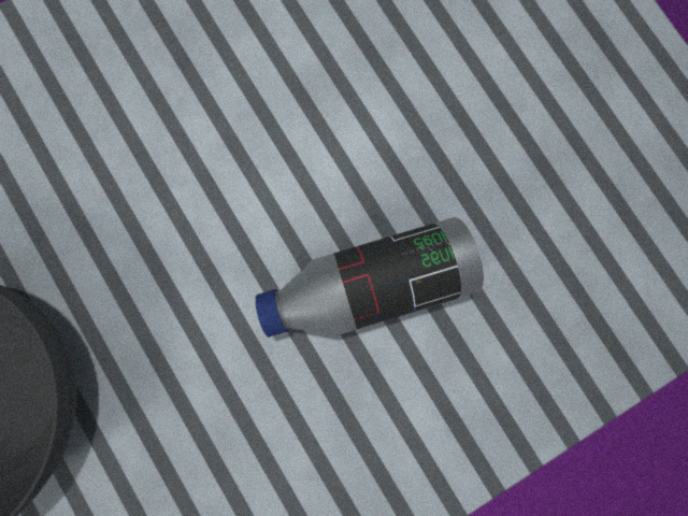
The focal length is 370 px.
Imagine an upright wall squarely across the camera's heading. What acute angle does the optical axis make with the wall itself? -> 5°
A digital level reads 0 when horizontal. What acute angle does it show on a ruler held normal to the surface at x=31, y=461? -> 58°
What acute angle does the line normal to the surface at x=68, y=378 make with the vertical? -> 77°
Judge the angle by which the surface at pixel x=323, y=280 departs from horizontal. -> 23°
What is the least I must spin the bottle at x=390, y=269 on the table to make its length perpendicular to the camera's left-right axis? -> 74°
